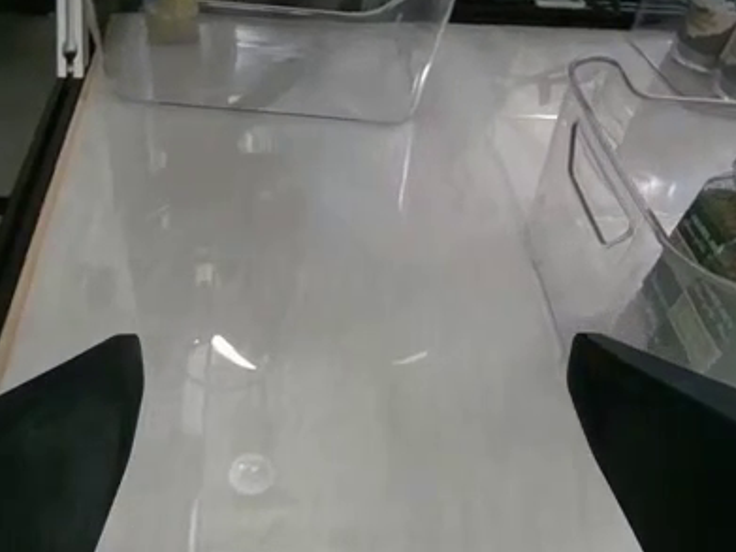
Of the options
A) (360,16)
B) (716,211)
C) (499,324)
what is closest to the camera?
(716,211)

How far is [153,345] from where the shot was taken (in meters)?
0.294

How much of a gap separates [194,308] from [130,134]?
162 millimetres

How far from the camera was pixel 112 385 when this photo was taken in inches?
3.52

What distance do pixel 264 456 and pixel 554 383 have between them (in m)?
0.149

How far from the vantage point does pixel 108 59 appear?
1.381ft

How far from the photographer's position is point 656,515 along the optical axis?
91 millimetres

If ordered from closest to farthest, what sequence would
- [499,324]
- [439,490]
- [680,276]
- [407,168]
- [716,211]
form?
[680,276] < [439,490] < [716,211] < [499,324] < [407,168]

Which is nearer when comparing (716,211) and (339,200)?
(716,211)

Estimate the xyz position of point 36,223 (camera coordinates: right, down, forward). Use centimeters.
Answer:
(-19.0, -3.0, 33.5)

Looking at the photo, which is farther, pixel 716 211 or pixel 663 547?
pixel 716 211

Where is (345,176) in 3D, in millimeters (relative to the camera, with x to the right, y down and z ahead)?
(-16, -66, 405)

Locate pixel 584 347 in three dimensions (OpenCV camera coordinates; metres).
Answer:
(0.037, 0.012, 0.108)

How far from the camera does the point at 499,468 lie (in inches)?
11.04

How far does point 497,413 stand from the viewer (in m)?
0.299

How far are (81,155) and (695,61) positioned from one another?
19.96 inches

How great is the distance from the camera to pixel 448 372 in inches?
12.25

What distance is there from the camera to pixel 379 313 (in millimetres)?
330

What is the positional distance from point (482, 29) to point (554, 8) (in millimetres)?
73

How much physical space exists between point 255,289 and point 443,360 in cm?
10.6

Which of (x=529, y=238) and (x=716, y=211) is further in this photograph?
(x=529, y=238)

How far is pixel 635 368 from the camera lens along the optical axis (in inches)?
3.71

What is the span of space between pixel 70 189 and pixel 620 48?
503 mm
